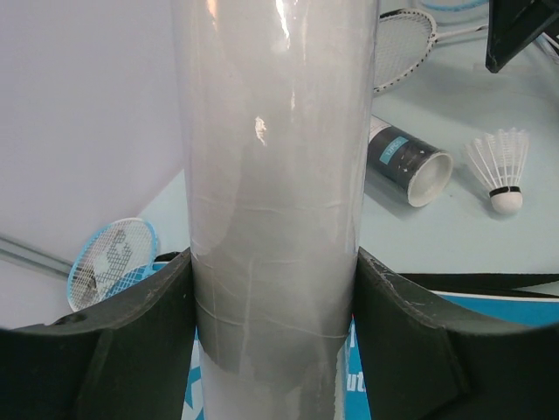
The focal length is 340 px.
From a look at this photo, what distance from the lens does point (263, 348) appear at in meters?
0.111

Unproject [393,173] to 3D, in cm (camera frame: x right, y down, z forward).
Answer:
(12.2, -4.3, 37.6)

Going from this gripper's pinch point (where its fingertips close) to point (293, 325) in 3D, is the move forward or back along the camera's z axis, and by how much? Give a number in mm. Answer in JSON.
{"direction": "back", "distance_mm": 41}

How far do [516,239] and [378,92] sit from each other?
29.5 centimetres

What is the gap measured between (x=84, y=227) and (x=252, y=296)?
2.306 ft

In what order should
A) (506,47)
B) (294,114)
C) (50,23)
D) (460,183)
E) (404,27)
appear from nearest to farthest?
(294,114), (506,47), (460,183), (50,23), (404,27)

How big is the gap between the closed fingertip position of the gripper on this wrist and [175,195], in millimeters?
568

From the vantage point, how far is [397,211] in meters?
0.413

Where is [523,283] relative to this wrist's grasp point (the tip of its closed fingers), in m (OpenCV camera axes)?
(0.221, 0.046, 0.158)

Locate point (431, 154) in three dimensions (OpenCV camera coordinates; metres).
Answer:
(0.156, -0.061, 0.354)

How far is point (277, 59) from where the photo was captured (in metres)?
0.084

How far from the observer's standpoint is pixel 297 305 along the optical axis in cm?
10.6

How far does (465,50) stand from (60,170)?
2.256 feet

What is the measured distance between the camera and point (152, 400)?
3.31 inches

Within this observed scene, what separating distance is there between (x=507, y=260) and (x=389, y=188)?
15.6 cm

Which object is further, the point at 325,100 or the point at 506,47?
the point at 506,47

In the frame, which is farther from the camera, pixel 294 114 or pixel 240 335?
pixel 240 335

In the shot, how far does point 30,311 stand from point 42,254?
0.138 metres

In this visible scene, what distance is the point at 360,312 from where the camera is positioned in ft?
0.412

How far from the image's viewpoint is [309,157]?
9.3cm

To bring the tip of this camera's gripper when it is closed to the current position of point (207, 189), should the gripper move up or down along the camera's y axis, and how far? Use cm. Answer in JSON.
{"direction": "up", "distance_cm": 2.4}

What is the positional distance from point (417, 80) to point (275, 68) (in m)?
0.486

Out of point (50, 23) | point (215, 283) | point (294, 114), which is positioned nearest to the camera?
point (294, 114)

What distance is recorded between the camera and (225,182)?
0.314 ft

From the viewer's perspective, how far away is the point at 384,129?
40.5 centimetres

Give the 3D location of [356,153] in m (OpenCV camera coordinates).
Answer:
(0.022, -0.018, 0.103)

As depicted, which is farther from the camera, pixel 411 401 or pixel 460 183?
pixel 460 183
